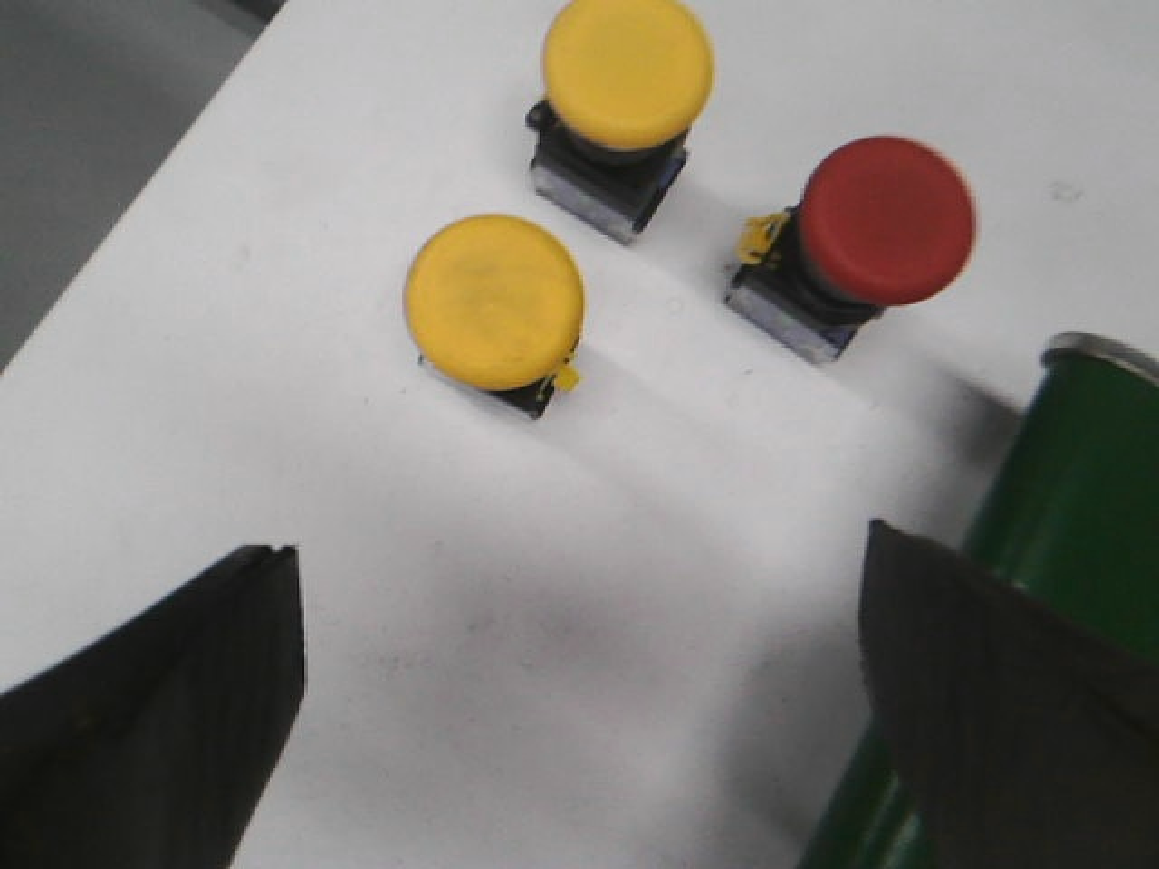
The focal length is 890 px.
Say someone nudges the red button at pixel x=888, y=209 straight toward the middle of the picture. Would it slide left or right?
Left
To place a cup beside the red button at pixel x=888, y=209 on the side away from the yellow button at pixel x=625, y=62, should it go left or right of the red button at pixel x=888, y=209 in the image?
Right
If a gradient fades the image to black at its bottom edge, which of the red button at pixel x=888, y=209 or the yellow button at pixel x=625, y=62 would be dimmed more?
The red button
